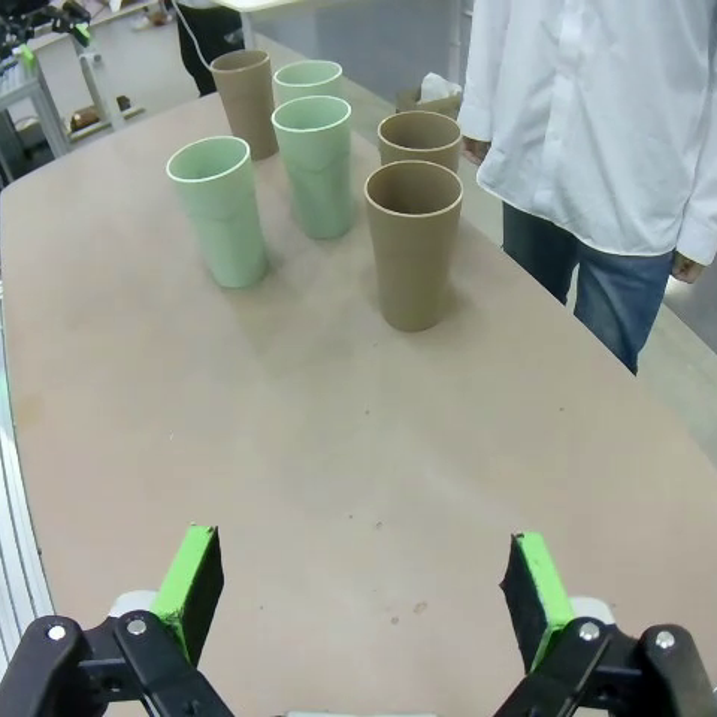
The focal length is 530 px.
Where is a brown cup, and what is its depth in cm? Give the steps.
Position in the image: (414, 244)
Endpoints: (372, 245), (453, 245)
Apparent span = 453 - 372 = 81 px
Real span ~ 7.3 cm
Depth = focal length * real span / apparent span = 530 * 7.3 / 81 = 47.8 cm
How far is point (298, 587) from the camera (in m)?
0.416
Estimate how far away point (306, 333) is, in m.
0.571
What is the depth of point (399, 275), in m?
0.491
